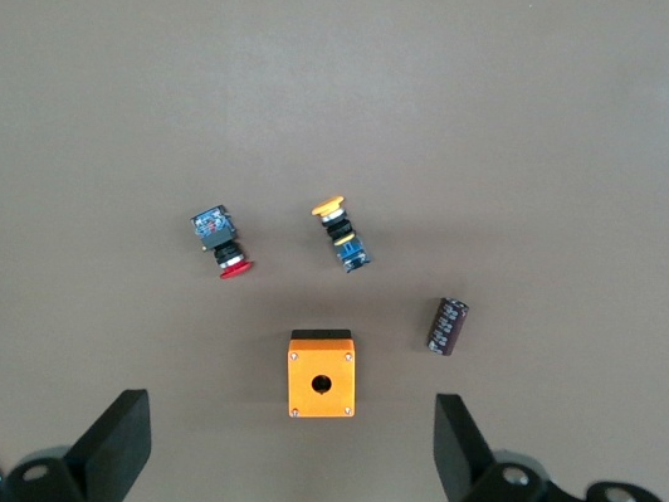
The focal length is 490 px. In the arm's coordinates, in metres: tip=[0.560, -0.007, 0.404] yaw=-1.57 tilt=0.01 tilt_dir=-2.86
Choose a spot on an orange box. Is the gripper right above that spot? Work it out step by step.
Orange box: pixel (321, 357)
Going straight down, the gripper lands at: (314, 235)
Error right in the picture ≈ 0.006 m
Error up in the picture ≈ -0.125 m
Picture right, in the arm's axes = (cos(yaw), sin(yaw)) = (cos(-1.57), sin(-1.57)) = (0.001, -1.000)
Picture up, in the arm's axes = (-sin(yaw), cos(yaw)) = (1.000, 0.001)
Move = error right × picture right + error up × picture up = 0.006 × (0.001, -1.000) + (-0.125) × (1.000, 0.001) = (-0.125, -0.006) m
New position = tip + move = (0.560, -0.007) + (-0.125, -0.006) = (0.435, -0.013) m
Distance to move = √((-0.125)² + (-0.006)²) = 0.125 m
Lined up (within 0.02 m)? 0.125 ≥ 0.02, so no
